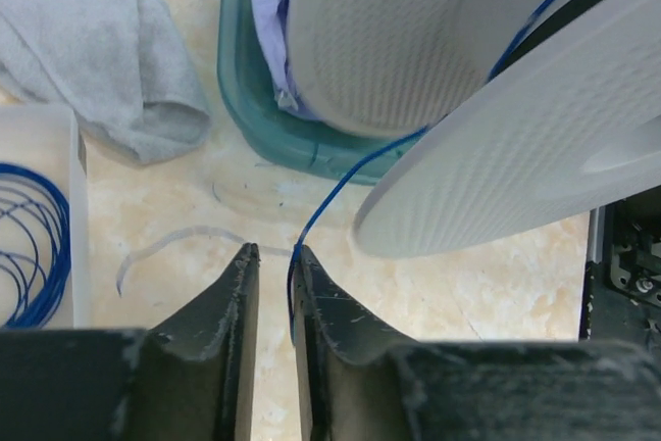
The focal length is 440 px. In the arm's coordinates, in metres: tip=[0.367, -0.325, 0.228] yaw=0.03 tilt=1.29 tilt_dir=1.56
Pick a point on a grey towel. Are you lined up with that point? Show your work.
Grey towel: at (74, 38)
Going straight down, the gripper lands at: (235, 333)
Error right in the picture ~ -0.141 m
Error up in the picture ~ 0.219 m
Picture right, in the arm's axes = (cos(yaw), sin(yaw)) = (cos(0.03), sin(0.03)) = (1.000, 0.030)
Picture up, in the arm's axes = (-sin(yaw), cos(yaw)) = (-0.030, 1.000)
Move = error right * picture right + error up * picture up = -0.141 * (1.000, 0.030) + 0.219 * (-0.030, 1.000) = (-0.148, 0.215) m
Goal = tip + move = (0.367, -0.325) + (-0.148, 0.215) = (0.219, -0.110) m
Distance to move = sqrt((-0.148)**2 + 0.215**2) = 0.261 m
Lined up (within 0.02 m)? 0.261 >= 0.02, so no
